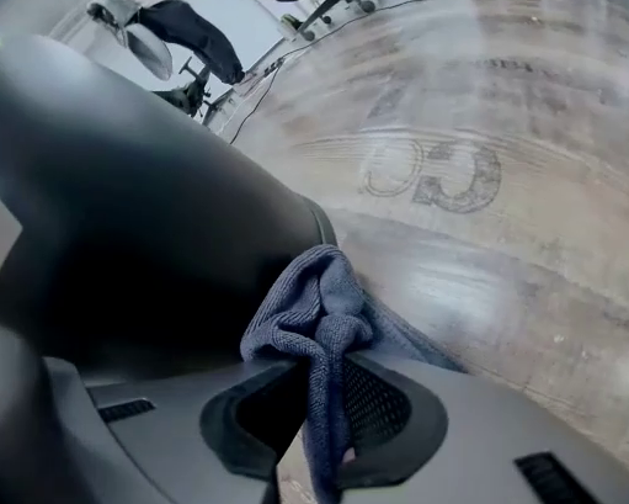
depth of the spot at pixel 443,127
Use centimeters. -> 12.2 cm
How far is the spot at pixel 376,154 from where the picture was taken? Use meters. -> 0.160 m
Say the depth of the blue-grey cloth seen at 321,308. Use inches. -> 4.2 in
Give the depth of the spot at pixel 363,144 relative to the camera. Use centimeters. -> 17.4 cm
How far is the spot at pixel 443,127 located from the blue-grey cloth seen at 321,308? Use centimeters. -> 17.7 cm
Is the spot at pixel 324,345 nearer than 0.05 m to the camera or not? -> Nope
